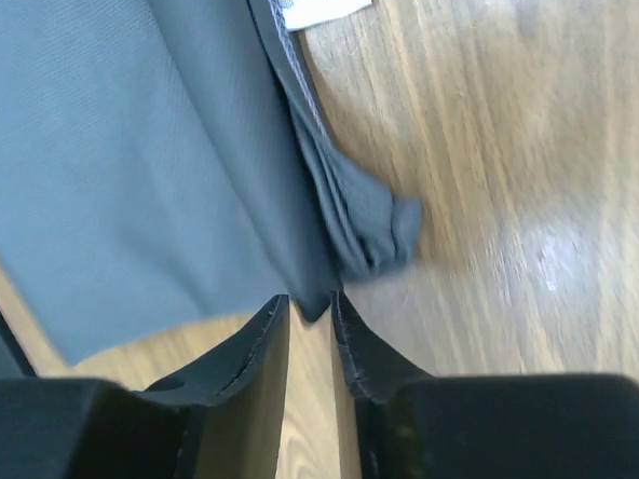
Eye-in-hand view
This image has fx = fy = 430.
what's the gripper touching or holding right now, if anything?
looks like the corner of the grey-blue fabric

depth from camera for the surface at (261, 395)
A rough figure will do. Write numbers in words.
Eight centimetres

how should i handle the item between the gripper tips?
pinch it gently near the edge and lift slowly so it doesn't slip or bunch up.

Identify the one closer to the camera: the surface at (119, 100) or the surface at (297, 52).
The surface at (297, 52)

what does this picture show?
a black two-fingered gripper is at the corner of a folded grey-blue cloth lying on a shiny wooden surface.

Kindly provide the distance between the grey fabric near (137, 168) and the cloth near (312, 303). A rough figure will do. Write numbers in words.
Nine centimetres

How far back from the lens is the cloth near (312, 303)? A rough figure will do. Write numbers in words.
Sixteen centimetres

